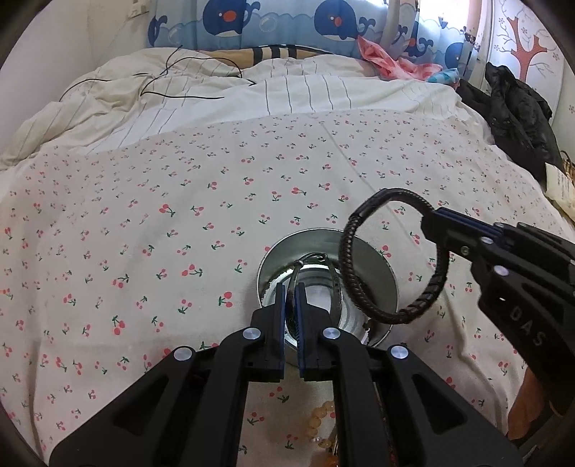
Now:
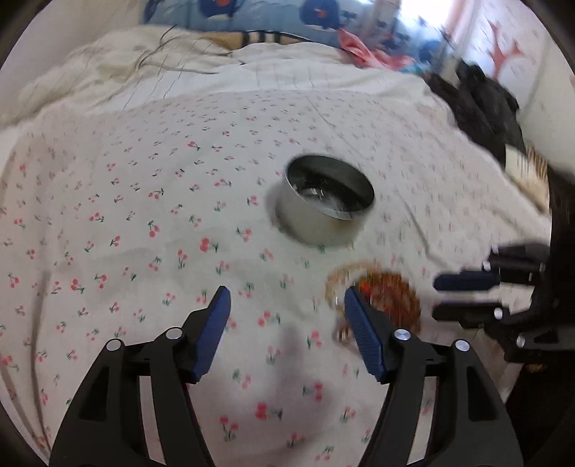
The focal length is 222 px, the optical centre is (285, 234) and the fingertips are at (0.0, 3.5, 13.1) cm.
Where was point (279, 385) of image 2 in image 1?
out of view
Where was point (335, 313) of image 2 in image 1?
[314, 448]
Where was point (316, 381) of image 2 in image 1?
out of view
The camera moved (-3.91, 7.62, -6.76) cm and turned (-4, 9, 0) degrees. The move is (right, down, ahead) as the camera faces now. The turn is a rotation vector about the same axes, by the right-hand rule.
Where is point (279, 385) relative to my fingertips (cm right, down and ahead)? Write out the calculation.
Same point in image 1: out of view, so can't triangulate
Depth ≈ 12.8 cm
Right of the camera ≈ -0.5 cm
Down from the camera ≈ 10.5 cm
From the fingertips = (right, down, depth) - fingertips = (-0.5, 10.5, 12.8) - (0.0, 3.5, 13.1) = (-0.5, 7.0, -0.3) cm
If I closed now, would that point be between the fingertips? no
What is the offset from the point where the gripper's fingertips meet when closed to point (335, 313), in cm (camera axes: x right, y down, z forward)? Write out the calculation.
Same point in image 1: (314, 448)
Lens distortion: too large to triangulate
Depth ≈ 17.9 cm
Right of the camera ≈ 4.2 cm
Down from the camera ≈ 6.7 cm
From the fingertips = (right, down, depth) - fingertips = (4.2, 6.7, 17.9) - (0.0, 3.5, 13.1) = (4.2, 3.2, 4.8) cm
If I closed now, would that point be between the fingertips? no
